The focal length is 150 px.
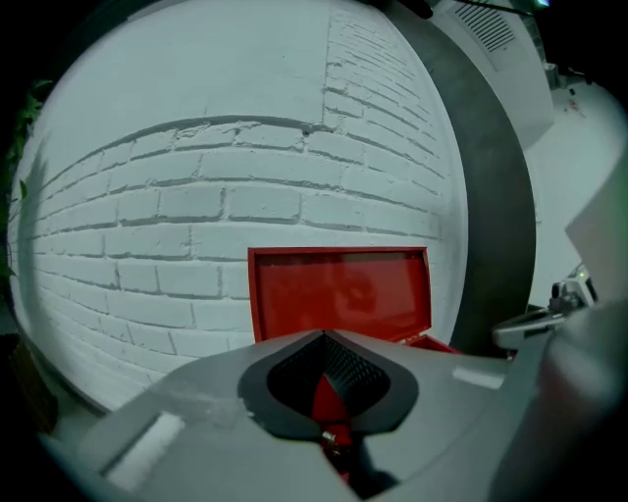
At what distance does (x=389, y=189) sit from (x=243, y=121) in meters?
0.304

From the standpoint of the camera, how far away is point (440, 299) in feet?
1.123

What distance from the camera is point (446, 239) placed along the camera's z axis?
335mm

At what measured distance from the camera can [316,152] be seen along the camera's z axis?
0.757 ft

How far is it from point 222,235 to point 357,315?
0.870 ft

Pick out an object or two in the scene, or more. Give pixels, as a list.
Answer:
- raised lid [340, 292]

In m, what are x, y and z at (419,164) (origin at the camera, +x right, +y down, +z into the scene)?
(0.259, -0.221, 0.296)

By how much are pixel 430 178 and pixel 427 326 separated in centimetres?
36.9

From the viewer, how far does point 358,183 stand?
0.255 m

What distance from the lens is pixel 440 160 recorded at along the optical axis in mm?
319

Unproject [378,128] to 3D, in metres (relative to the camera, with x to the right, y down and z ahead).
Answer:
(0.138, -0.276, 0.260)

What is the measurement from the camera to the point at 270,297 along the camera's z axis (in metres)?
0.218

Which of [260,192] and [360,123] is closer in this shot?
[260,192]

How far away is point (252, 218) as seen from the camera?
0.699 ft

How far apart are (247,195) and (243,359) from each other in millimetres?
215

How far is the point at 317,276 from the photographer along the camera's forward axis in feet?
0.783

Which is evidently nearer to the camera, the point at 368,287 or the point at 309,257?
the point at 309,257
